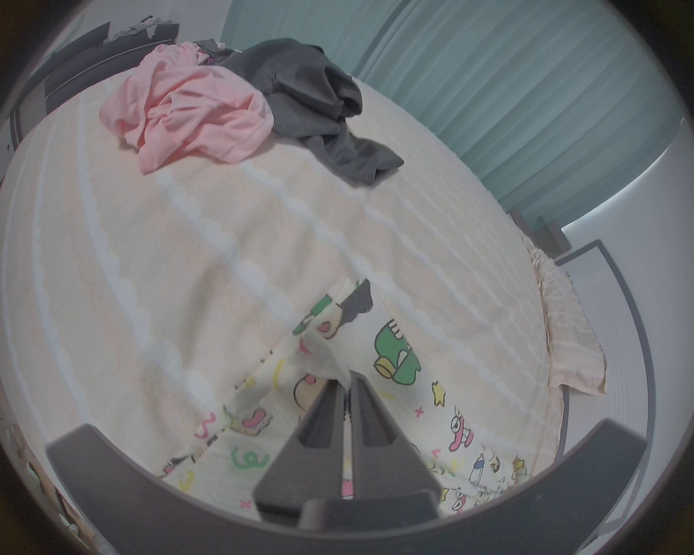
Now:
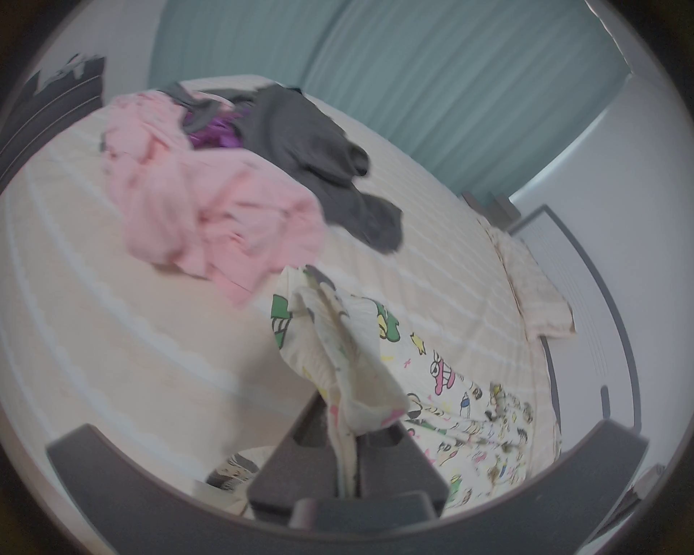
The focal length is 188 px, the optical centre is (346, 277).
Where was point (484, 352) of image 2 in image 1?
[483, 375]
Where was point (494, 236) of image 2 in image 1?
[536, 257]
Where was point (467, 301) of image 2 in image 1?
[475, 296]
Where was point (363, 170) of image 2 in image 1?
[352, 103]
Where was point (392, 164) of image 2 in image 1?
[424, 145]
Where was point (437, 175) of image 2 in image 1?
[485, 184]
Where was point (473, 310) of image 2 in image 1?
[481, 311]
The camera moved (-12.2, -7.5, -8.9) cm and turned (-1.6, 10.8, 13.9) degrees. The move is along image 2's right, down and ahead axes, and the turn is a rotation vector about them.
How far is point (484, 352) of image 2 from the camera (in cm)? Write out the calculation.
Same point in image 1: (483, 375)
Lens distortion: too large to triangulate
Depth ≈ 31.5 cm
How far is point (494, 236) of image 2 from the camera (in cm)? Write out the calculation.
Same point in image 1: (536, 257)
Lens distortion: too large to triangulate
Depth ≈ 85.4 cm
